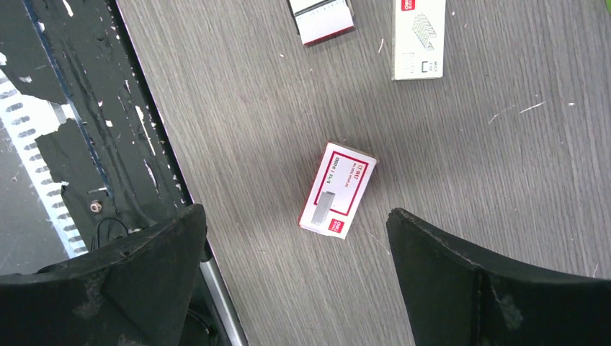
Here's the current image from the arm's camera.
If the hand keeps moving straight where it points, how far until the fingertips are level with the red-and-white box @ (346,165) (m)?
0.066
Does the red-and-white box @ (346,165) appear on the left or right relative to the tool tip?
right
